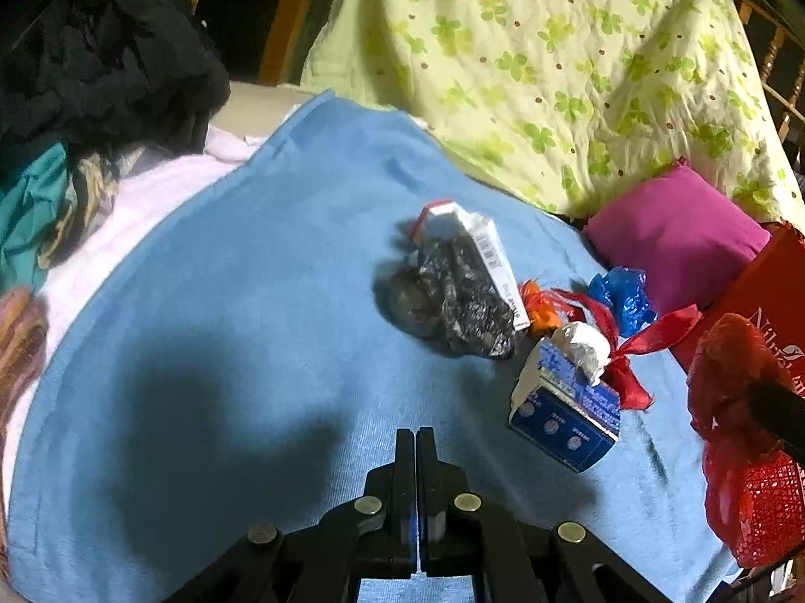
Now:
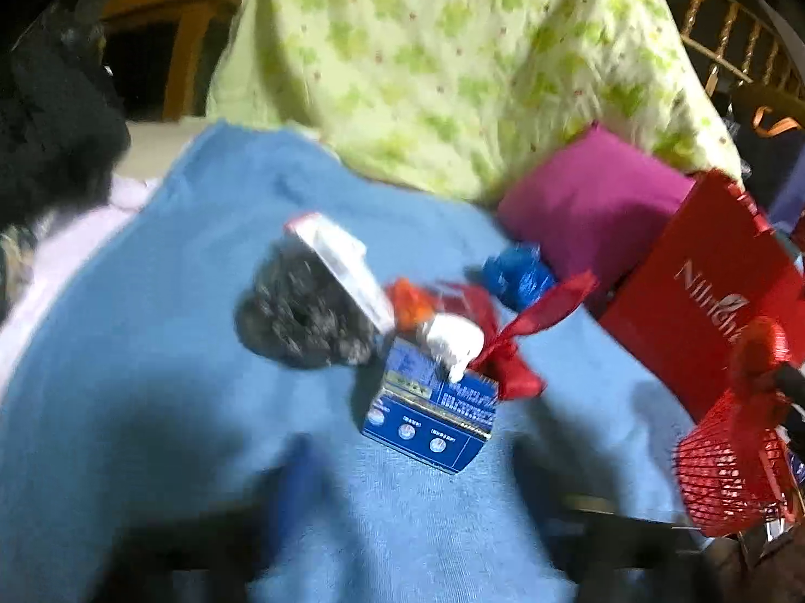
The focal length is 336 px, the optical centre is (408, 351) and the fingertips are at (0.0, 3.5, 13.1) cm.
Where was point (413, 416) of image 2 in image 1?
[560, 413]
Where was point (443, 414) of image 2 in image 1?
[585, 414]
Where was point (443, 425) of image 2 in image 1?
[583, 425]
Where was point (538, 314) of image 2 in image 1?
[651, 336]
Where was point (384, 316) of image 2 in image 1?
[521, 315]
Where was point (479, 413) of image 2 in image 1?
[609, 418]
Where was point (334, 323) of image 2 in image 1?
[484, 313]
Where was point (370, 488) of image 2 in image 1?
[516, 478]
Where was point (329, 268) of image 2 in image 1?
[483, 258]
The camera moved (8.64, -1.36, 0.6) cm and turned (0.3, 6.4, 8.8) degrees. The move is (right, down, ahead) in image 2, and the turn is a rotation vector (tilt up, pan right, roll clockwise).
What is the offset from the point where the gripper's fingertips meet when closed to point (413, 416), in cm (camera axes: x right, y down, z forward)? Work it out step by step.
Same point in image 1: (560, 413)
Lens distortion: too large to triangulate
Depth by eye ≈ 22.3 cm
Right of the camera = (x − centre x) × depth / focal length = (413 − 408) × 22.3 / 336 = 0.3 cm
Down from the camera = (y − centre y) × depth / focal length = (416 − 351) × 22.3 / 336 = 4.3 cm
Offset = (right, down, depth) − fingertips = (0.3, 4.3, 22.3) − (0.0, 3.5, 13.1) = (0.3, 0.8, 9.2) cm
Between the fingers? no
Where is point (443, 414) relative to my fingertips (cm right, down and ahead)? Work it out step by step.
Same point in image 1: (585, 414)
Lens distortion: too large to triangulate
Depth by eye ≈ 22.2 cm
Right of the camera = (x − centre x) × depth / focal length = (443 − 408) × 22.2 / 336 = 2.3 cm
Down from the camera = (y − centre y) × depth / focal length = (414 − 351) × 22.2 / 336 = 4.2 cm
Offset = (right, down, depth) − fingertips = (2.3, 4.2, 22.2) − (0.0, 3.5, 13.1) = (2.3, 0.7, 9.1) cm
Between the fingers? no
